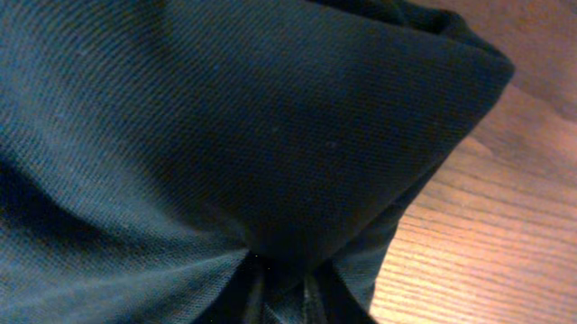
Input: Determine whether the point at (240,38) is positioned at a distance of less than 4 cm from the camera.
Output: No.
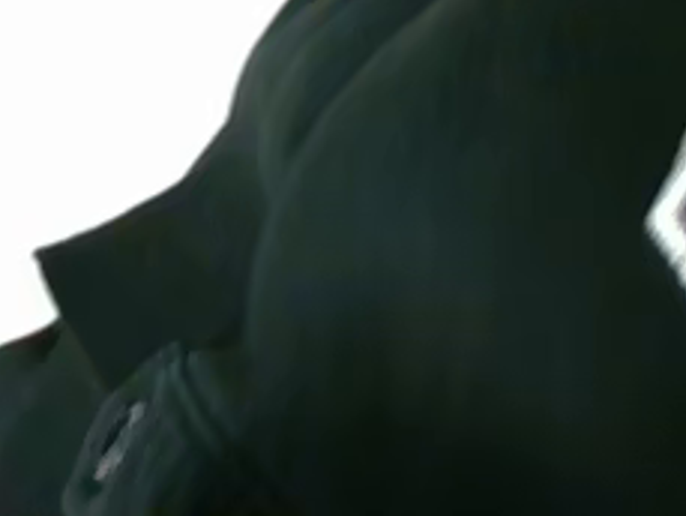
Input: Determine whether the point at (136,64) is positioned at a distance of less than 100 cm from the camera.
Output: Yes.
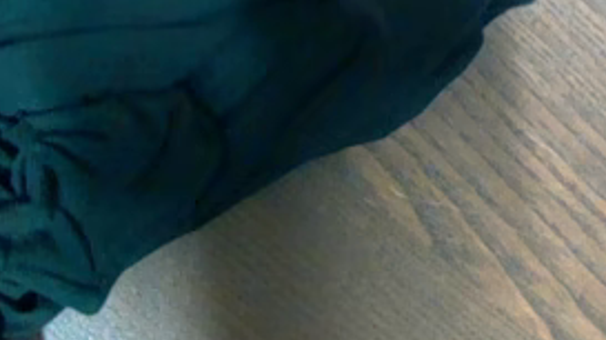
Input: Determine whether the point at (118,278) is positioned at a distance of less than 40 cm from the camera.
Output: Yes.
